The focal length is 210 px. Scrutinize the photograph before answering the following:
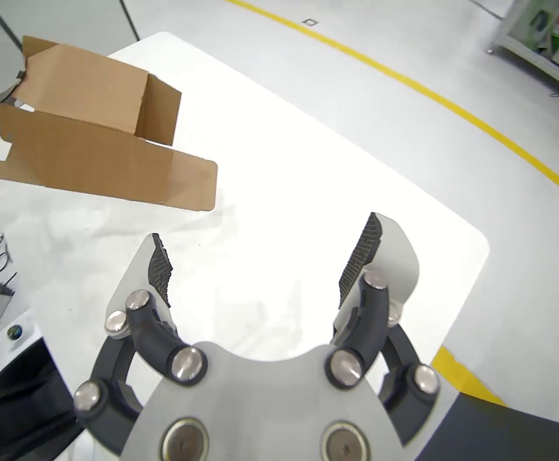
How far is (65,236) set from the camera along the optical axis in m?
0.34

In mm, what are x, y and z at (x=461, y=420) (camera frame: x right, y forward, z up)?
(724, 695, -759)

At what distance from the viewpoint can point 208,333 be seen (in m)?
0.28

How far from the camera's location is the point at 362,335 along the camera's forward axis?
6.5 centimetres

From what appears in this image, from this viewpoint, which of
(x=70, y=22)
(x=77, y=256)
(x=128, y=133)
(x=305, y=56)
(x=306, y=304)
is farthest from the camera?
(x=305, y=56)

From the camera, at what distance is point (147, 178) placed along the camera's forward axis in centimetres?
23.8

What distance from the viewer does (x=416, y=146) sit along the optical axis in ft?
4.17

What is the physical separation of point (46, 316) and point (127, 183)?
26.3cm

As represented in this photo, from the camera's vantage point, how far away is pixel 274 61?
5.443 feet

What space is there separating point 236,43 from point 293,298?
2.27m

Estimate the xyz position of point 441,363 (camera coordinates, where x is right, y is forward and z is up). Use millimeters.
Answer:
(747, 861, -630)

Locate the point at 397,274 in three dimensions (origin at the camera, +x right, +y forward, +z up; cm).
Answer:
(4.9, 8.2, -2.1)

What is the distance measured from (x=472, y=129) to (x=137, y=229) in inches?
76.91

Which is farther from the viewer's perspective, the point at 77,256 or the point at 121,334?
the point at 77,256

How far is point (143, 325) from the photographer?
6.8cm

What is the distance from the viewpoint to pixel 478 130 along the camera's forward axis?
4.304 ft

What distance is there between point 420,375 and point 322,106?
1626 mm

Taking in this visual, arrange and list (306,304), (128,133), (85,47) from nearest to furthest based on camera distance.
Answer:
1. (128,133)
2. (306,304)
3. (85,47)

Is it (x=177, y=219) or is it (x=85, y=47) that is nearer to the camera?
(x=177, y=219)

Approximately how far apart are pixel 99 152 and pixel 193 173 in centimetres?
9.7

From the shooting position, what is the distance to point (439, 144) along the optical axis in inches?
49.94

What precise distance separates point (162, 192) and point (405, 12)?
3120 mm

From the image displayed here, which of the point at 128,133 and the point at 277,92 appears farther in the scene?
the point at 277,92
